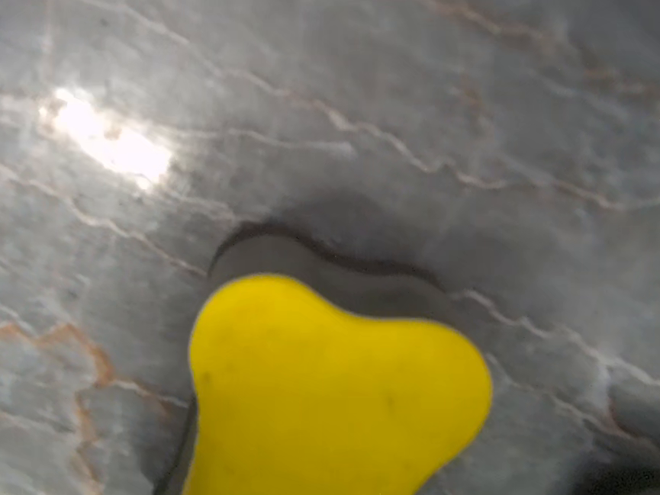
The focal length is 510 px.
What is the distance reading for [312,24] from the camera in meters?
0.068

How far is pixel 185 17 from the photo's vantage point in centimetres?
6.6

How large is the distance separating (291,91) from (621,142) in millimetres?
44

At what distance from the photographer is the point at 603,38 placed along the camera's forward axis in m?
0.072

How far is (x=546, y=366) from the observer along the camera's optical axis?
0.297 ft

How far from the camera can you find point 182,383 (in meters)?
0.088

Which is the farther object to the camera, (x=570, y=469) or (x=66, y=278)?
(x=570, y=469)

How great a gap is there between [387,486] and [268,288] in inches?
1.24

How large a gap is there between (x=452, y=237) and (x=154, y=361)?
0.052 meters

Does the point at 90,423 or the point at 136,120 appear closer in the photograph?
the point at 136,120

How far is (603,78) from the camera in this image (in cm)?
7.3

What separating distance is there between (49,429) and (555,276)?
9.2 centimetres

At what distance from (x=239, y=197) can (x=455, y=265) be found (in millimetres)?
34

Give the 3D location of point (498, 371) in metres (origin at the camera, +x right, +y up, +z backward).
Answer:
(0.026, -0.019, -0.091)

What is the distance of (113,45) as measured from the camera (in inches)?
2.60

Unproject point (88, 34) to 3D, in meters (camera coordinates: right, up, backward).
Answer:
(-0.033, 0.027, -0.065)

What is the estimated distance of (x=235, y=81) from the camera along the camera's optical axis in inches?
2.73

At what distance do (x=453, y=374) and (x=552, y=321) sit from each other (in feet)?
0.088

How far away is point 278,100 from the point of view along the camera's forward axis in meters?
0.071

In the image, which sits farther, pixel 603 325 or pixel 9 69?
pixel 603 325

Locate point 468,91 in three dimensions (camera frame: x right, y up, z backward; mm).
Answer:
(17, 19, -73)
